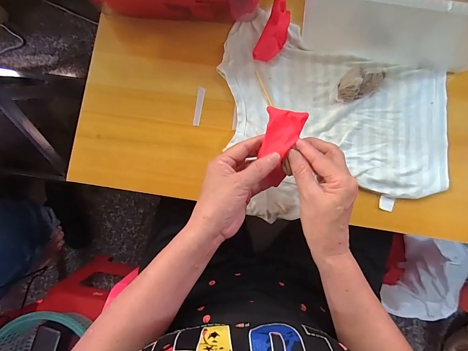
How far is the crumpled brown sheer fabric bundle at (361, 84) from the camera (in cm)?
38.6
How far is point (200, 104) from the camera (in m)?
0.413
